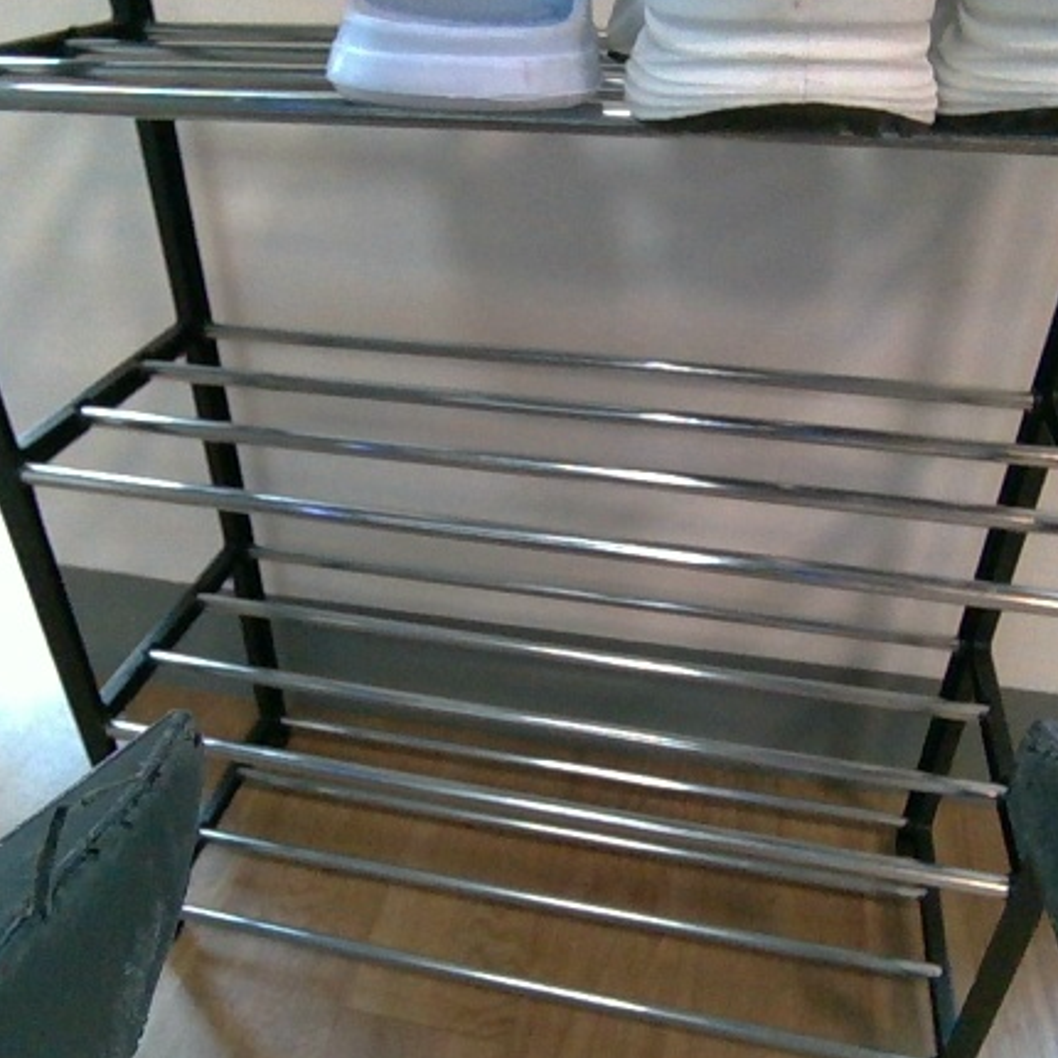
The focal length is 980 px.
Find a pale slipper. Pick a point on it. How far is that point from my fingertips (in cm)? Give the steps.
Where the fingertips would meet: at (606, 746), depth: about 10.0 cm
Pale slipper: at (461, 8), depth: about 31.9 cm
Ahead = object depth - fingertip depth = 31.9 - 10.0 = 21.9 cm
Right of the fingertips: about -3.0 cm
Down from the fingertips: about -19.2 cm
Distance = sqrt(ahead^2 + right^2 + down^2) = sqrt(21.9^2 + (-3.0)^2 + (-19.2)^2) = 29.3 cm
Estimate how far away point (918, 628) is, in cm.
64.8
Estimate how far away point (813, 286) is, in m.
0.533
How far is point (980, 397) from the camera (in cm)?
53.0
